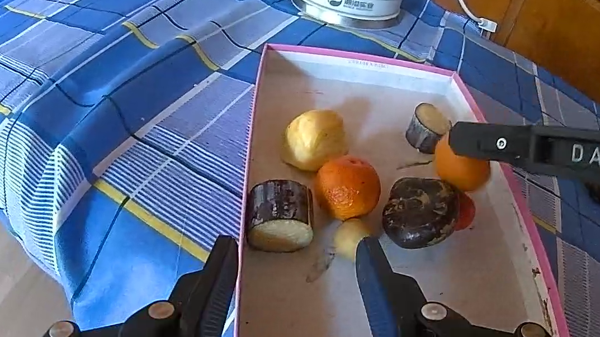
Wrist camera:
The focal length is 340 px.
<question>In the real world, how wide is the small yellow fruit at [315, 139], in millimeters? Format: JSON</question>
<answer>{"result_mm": 44}</answer>
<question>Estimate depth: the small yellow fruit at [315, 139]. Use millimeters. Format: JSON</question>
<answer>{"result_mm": 218}</answer>
